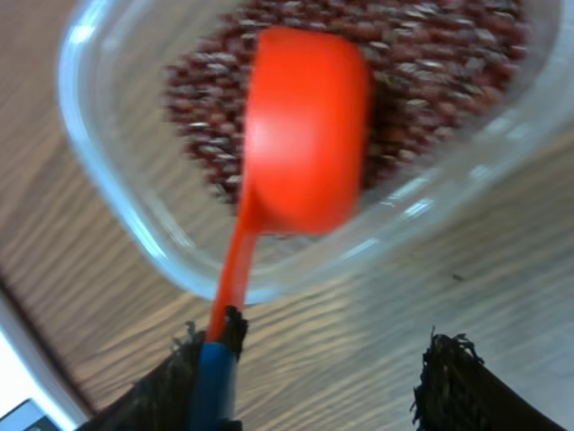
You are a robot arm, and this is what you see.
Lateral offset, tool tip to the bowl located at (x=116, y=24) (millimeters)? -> Left 72 mm.
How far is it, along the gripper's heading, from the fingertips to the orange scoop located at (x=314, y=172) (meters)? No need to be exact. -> 0.04 m.
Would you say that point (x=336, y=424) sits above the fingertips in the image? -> No.
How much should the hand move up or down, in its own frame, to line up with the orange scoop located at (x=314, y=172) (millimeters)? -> Up 32 mm.
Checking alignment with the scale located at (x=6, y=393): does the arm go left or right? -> Left.
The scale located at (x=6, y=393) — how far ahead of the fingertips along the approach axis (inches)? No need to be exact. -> 4 in.
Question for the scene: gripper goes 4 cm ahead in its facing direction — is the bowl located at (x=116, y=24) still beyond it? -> Yes.
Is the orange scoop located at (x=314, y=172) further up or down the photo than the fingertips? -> Up.
